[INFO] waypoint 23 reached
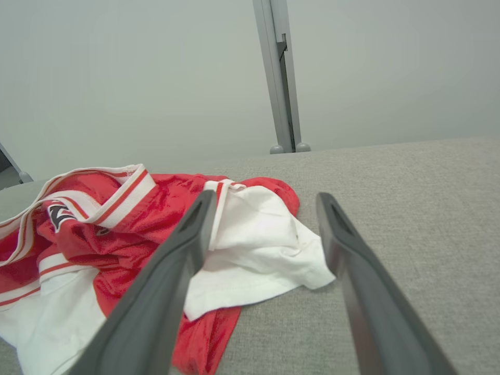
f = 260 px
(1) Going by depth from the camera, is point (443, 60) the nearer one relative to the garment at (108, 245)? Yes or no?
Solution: no
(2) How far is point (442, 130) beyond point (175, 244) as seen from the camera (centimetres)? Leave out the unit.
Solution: 48.1
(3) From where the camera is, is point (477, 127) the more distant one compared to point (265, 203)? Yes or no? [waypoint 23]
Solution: yes
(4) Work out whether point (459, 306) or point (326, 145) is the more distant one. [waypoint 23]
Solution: point (326, 145)
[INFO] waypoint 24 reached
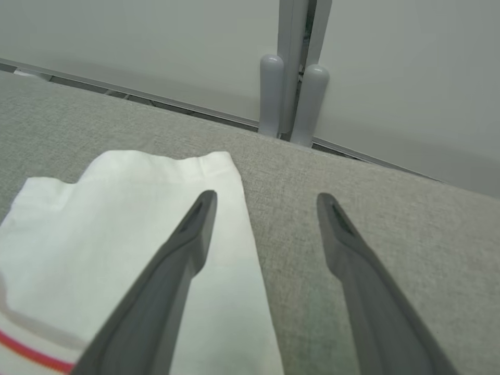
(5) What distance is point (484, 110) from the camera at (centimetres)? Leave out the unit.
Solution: 32.4
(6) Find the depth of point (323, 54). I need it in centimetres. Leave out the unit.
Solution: 34.5
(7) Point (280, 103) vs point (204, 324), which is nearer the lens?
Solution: point (204, 324)
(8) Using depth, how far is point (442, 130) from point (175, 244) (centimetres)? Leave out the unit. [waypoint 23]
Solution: 69.2
